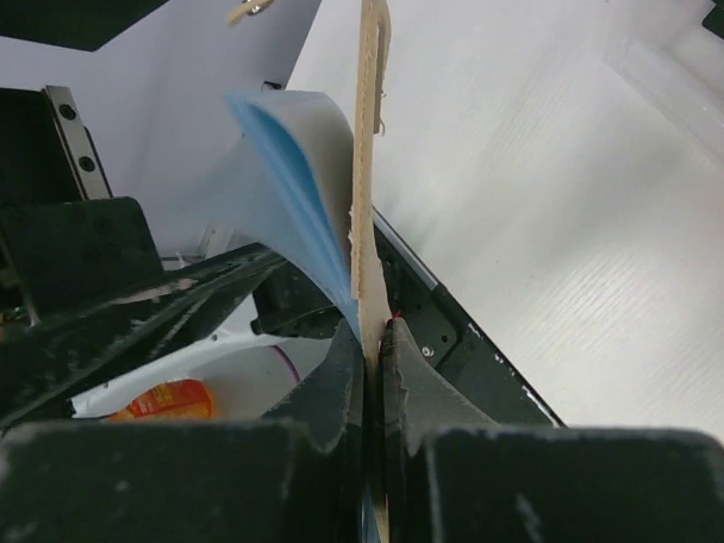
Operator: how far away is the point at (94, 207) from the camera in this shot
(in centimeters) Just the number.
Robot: 18.1
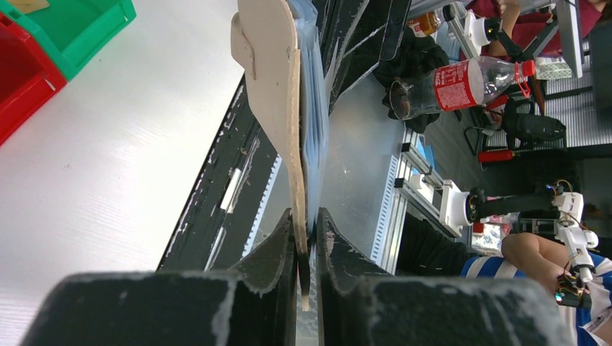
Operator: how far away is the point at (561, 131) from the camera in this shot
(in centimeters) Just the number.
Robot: 351.3
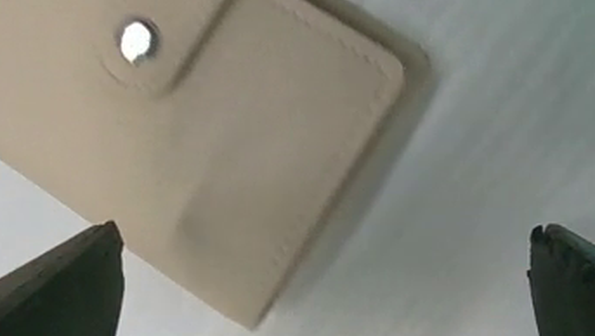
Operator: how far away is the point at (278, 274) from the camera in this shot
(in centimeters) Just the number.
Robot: 17.1
